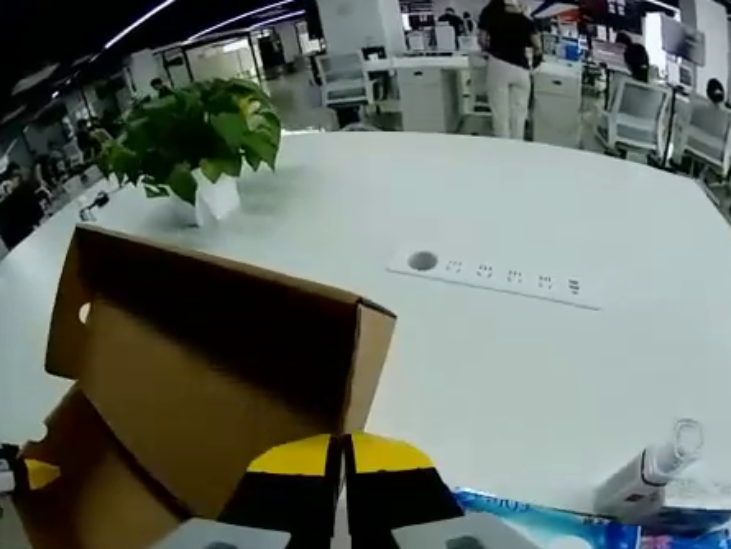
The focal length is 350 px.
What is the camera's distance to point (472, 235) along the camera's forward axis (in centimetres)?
51.4

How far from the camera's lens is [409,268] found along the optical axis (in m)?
0.468

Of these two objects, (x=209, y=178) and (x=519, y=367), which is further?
(x=209, y=178)

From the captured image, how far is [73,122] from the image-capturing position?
12.087ft

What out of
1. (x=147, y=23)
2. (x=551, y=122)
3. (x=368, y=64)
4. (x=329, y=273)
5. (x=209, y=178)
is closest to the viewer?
(x=329, y=273)

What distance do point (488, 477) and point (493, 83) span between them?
8.638 feet

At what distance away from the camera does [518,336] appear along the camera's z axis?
1.166ft

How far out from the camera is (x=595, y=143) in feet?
6.908

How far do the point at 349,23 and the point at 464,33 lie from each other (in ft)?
5.522

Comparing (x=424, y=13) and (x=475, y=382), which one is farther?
(x=424, y=13)

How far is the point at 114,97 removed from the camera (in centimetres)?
402.3

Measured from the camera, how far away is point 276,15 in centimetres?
436.2

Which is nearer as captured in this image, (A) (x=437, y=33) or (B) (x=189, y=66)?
(A) (x=437, y=33)

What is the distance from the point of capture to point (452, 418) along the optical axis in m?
0.292

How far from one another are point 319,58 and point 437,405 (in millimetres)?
3247

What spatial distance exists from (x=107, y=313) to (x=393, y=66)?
3143 mm

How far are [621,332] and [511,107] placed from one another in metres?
2.392

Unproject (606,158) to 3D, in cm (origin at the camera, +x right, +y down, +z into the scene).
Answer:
(66.8, -31.9, 74.5)

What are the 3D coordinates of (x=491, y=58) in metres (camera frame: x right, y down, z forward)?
(0.945, -1.565, 2.045)

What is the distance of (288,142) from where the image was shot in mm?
1063

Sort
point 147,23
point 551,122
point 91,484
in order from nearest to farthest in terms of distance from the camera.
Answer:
point 91,484
point 551,122
point 147,23

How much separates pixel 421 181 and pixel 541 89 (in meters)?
2.320

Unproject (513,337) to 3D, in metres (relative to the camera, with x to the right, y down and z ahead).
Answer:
(0.164, 0.068, 0.355)
